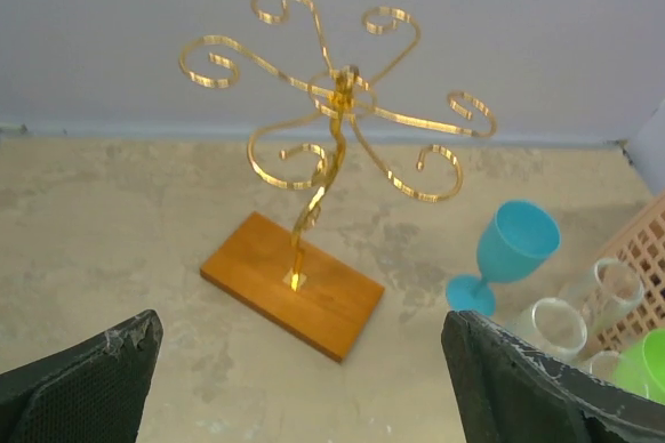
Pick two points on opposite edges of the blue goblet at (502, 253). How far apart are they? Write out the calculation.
Physical size ~ 18.3 cm
Edges: (450, 306), (545, 211)
Size in the image = sqrt((545 - 450)**2 + (306 - 211)**2) = 134 px
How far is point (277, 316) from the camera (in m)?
0.598
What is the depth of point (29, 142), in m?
0.704
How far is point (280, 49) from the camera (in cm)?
70.9
